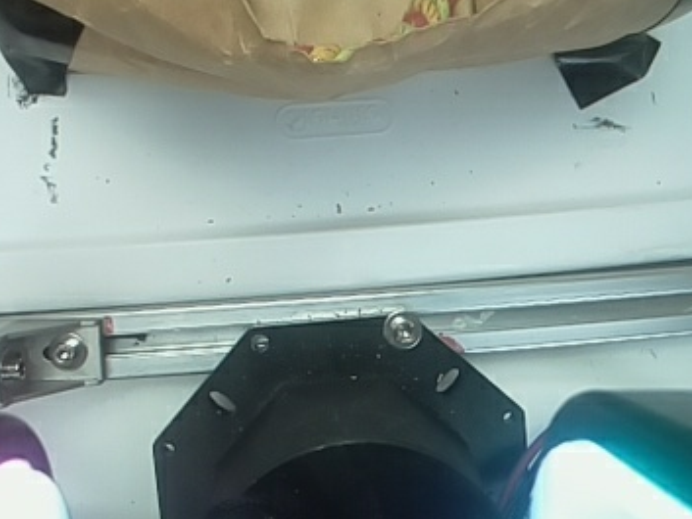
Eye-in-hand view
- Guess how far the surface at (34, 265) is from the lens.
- Approximately 24.0 centimetres.
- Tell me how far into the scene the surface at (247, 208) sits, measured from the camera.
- Its depth is about 24.6 centimetres.
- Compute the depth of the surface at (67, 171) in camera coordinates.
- 24.0 centimetres.
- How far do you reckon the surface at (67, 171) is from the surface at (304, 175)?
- Looks like 9.2 centimetres.
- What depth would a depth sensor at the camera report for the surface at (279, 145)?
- Approximately 24.6 centimetres.
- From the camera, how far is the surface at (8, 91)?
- Depth: 23.6 centimetres.
